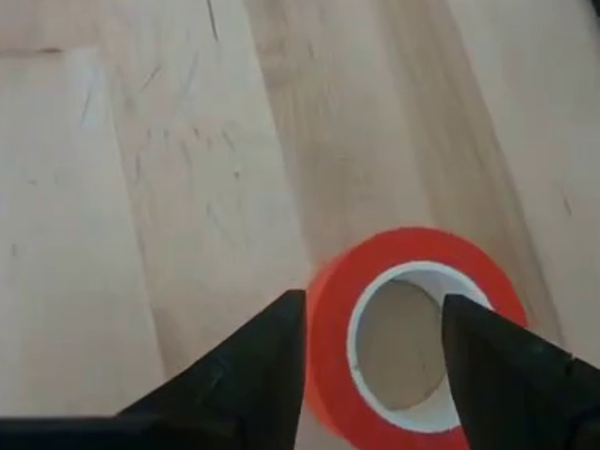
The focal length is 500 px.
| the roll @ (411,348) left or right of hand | right |
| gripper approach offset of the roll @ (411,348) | 0.03 m |
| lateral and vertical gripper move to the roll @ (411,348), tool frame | 0.01 m right, 0.03 m down |
